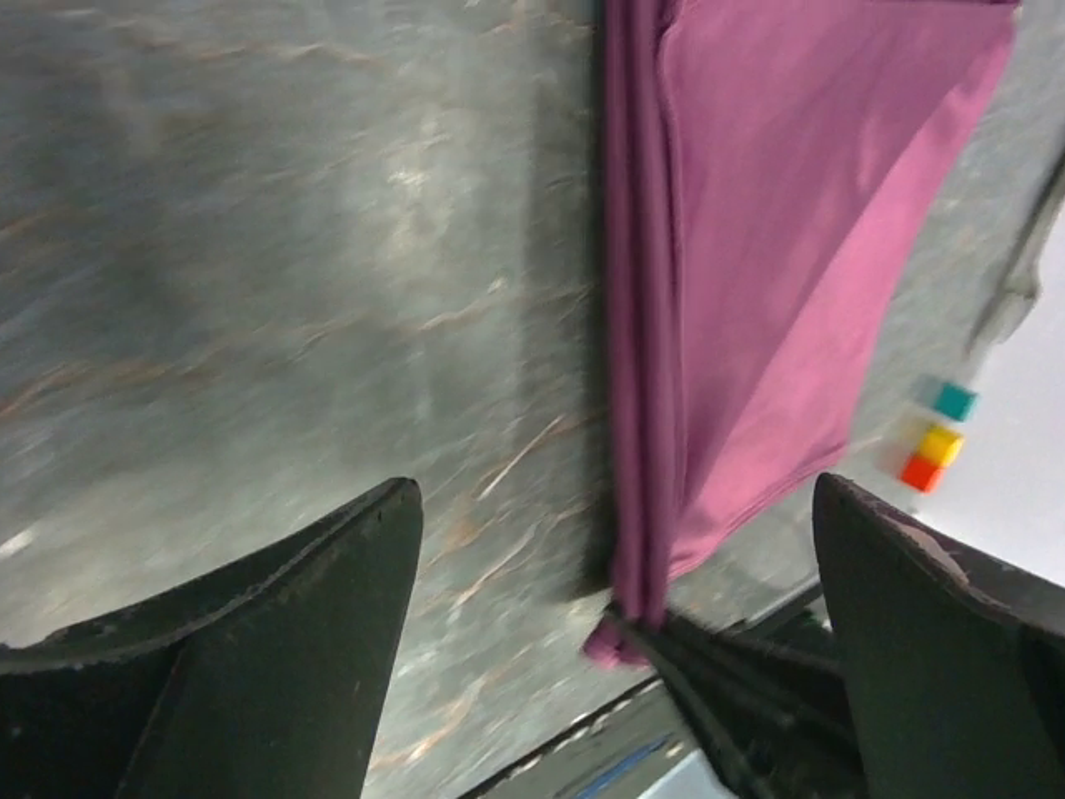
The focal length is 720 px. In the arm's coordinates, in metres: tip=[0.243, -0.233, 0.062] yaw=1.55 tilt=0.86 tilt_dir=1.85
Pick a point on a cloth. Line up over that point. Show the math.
Cloth: pixel (794, 107)
Going straight down, the gripper lands at: (446, 385)
Gap right in the picture: about 0.135 m
Gap up in the picture: about 0.041 m
Picture right, in the arm's axes = (cos(yaw), sin(yaw)) = (cos(1.55), sin(1.55)) = (0.021, 1.000)
Picture up, in the arm's axes = (-sin(yaw), cos(yaw)) = (-1.000, 0.021)
Move = gap right * picture right + gap up * picture up = 0.135 * (0.021, 1.000) + 0.041 * (-1.000, 0.021) = (-0.038, 0.136) m
Goal = tip + move = (0.243, -0.233) + (-0.038, 0.136) = (0.205, -0.097) m
Distance to move = sqrt((-0.038)^2 + 0.136^2) = 0.141 m
Lined up to begin with (within 0.02 m)? 0.141 >= 0.02, so no
